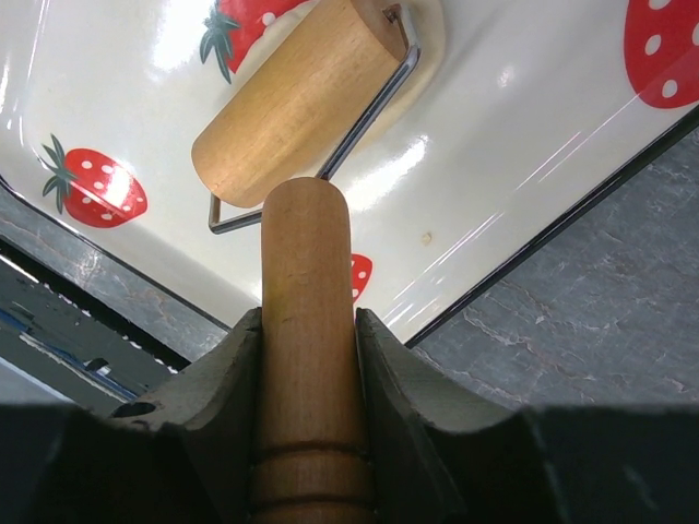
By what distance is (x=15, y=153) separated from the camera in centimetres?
25.6

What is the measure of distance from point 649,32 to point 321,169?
0.421 ft

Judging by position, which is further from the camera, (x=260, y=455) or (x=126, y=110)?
(x=126, y=110)

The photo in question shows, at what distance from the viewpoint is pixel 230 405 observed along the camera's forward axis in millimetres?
74

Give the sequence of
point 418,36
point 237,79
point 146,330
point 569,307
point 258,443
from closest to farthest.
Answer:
point 258,443, point 418,36, point 237,79, point 569,307, point 146,330

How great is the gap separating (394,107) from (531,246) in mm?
95

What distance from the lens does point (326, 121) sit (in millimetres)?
175

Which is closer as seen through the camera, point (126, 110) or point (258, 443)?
point (258, 443)

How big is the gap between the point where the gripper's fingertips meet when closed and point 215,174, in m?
0.08

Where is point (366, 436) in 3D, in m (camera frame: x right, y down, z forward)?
(0.003, 0.036, 0.096)

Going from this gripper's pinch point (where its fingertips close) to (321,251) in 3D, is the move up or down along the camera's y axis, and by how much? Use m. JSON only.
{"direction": "up", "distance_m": 0.021}

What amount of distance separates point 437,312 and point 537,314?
2.08 inches

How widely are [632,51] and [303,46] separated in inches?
4.80

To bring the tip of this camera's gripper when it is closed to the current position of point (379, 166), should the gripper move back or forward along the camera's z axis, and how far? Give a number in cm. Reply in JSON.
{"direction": "forward", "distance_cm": 7.5}

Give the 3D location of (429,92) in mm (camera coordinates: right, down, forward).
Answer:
(33, -71, 200)

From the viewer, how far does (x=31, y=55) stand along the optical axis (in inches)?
8.63

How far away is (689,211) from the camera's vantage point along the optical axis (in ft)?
0.71

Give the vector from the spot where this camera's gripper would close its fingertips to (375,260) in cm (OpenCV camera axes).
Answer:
(2.5, -1.9, 10.7)

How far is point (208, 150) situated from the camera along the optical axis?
7.47 inches

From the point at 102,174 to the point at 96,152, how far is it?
0.01 m

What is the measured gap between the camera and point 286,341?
122mm

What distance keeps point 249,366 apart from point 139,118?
185mm

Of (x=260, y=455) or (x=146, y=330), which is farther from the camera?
(x=146, y=330)

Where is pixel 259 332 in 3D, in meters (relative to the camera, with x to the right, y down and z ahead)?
(-0.023, 0.018, 0.121)

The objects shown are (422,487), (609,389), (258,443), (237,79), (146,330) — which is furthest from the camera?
(146,330)

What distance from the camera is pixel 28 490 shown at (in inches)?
1.15

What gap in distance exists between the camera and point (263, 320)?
0.437 feet
